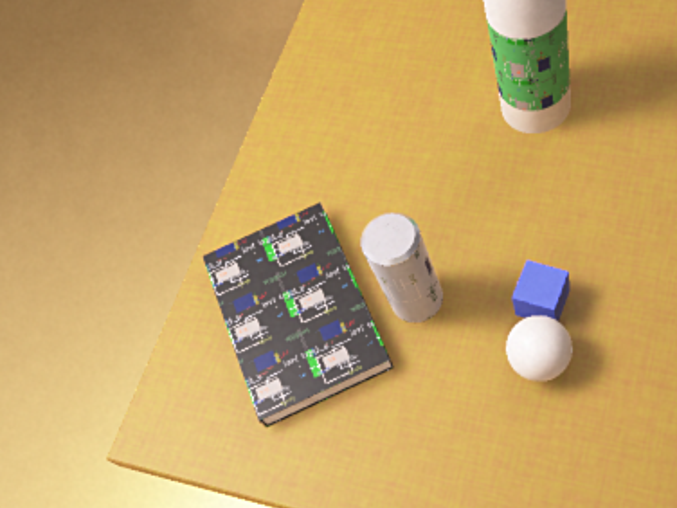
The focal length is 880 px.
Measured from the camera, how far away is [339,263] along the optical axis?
35.41 inches

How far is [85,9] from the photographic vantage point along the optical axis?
2.511 meters

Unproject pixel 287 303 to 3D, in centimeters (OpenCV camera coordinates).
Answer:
(-5.0, 5.0, 89.4)

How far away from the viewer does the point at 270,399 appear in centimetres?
85.0

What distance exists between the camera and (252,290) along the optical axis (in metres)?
0.911

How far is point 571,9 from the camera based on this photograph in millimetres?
1002

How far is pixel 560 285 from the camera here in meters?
0.803

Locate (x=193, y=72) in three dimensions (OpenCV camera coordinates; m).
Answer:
(-0.360, -0.454, 2.303)

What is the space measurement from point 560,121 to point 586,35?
12.3 centimetres

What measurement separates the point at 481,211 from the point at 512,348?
7.21 inches

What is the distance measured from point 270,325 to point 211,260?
0.106m

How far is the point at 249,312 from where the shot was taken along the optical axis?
0.901 meters

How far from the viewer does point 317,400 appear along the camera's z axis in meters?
0.858

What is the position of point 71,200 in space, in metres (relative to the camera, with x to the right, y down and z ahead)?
(-0.634, -0.124, 2.208)

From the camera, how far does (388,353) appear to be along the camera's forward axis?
2.830ft
